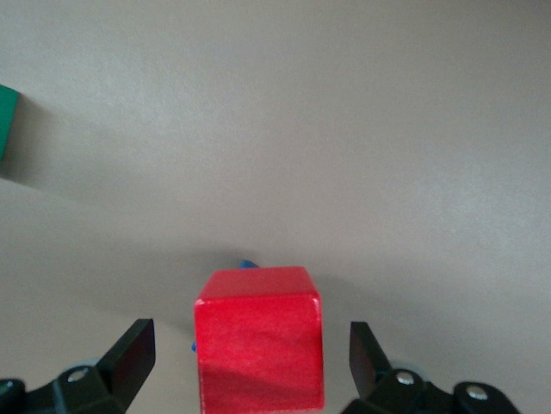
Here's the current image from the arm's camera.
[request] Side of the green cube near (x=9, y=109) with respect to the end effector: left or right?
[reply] left
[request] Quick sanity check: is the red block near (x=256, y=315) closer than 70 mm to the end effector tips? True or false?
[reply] True
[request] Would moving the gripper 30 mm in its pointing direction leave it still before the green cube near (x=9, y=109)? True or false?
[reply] True
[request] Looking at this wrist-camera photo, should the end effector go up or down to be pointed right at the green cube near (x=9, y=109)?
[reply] up
